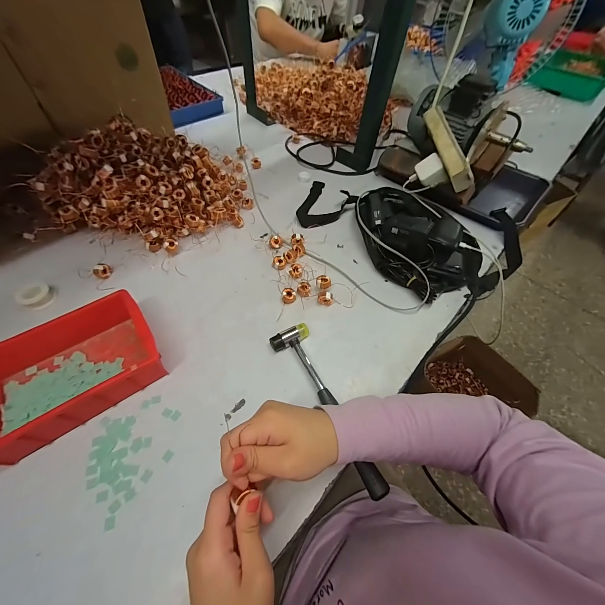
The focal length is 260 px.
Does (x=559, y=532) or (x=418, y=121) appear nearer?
(x=559, y=532)

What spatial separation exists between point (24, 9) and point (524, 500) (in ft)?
3.018

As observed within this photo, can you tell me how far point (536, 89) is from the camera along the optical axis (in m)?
1.051

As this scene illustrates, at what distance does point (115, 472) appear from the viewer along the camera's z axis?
305 millimetres

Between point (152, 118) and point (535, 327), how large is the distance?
1.743 metres

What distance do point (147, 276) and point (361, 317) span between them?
1.260ft

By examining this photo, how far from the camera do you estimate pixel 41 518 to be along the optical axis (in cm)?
27.6

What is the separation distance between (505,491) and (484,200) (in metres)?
0.716

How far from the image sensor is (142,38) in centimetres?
54.3

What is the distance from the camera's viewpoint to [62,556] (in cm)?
26.3

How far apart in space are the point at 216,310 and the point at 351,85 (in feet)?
3.019

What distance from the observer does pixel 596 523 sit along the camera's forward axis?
171 millimetres

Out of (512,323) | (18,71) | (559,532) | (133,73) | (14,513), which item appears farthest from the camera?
(512,323)

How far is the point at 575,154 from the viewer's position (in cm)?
147.5

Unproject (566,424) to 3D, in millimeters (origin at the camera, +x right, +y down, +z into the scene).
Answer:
(1041, 483, 1030)

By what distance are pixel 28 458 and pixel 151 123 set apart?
0.714 m

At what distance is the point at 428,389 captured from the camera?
79.1 centimetres

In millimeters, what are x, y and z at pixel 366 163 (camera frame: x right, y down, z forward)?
(169, -367, 690)

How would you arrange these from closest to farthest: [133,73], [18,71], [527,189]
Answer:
1. [18,71]
2. [133,73]
3. [527,189]

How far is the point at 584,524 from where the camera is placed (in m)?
0.173

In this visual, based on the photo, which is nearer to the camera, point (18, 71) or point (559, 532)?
point (559, 532)

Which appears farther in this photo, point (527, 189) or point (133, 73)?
point (527, 189)

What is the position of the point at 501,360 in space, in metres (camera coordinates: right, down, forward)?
(0.665, 0.192, 0.874)
